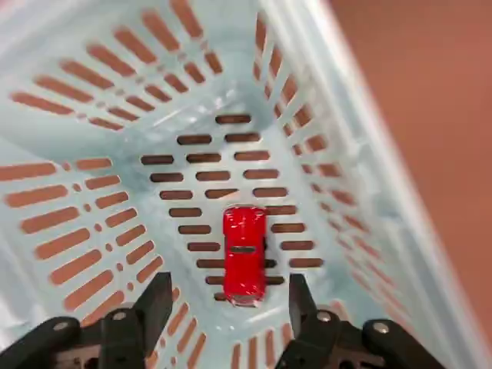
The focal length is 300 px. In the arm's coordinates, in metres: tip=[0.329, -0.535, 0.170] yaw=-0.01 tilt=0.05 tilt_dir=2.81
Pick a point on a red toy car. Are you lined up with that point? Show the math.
Red toy car: at (244, 221)
Spot straight below the gripper: (249, 222)
Offset right in the picture ≈ -0.005 m
Offset up in the picture ≈ 0.002 m
Picture right, in the arm's axes = (cos(yaw), sin(yaw)) = (cos(-0.01), sin(-0.01)) = (1.000, -0.010)
Picture up, in the arm's axes = (-sin(yaw), cos(yaw)) = (0.010, 1.000)
Move = offset right × picture right + offset up × picture up = -0.005 × (1.000, -0.010) + 0.002 × (0.010, 1.000) = (-0.005, 0.002) m
Target = tip + move = (0.329, -0.535) + (-0.005, 0.002) = (0.324, -0.533) m
Distance to move = √((-0.005)² + 0.002²) = 0.005 m
Lined up (within 0.02 m)? 0.005 < 0.02, so yes
